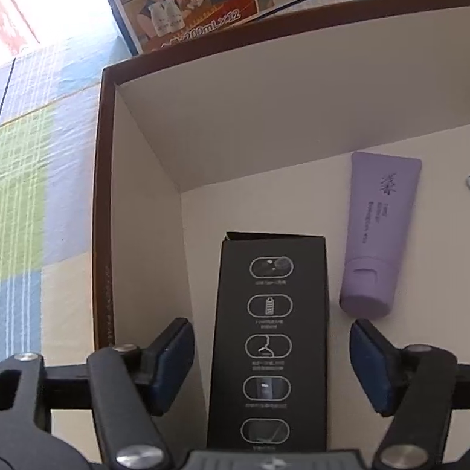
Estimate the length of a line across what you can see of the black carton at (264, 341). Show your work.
Physical size ≈ 4.3 cm
Endpoints: (214, 340), (327, 344)
Size in pixels = √((327 − 214)² + (344 − 340)²) = 113 px
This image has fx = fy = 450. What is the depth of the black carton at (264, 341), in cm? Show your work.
Distance from the camera = focal length × physical size ÷ size in pixels = 450 × 4.3 ÷ 113 = 17.1 cm
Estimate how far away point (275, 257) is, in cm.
18.1
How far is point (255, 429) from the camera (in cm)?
14.8
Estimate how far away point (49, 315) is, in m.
0.272
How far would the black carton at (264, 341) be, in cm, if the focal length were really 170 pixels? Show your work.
Distance from the camera = focal length × physical size ÷ size in pixels = 170 × 4.3 ÷ 113 = 6.5 cm
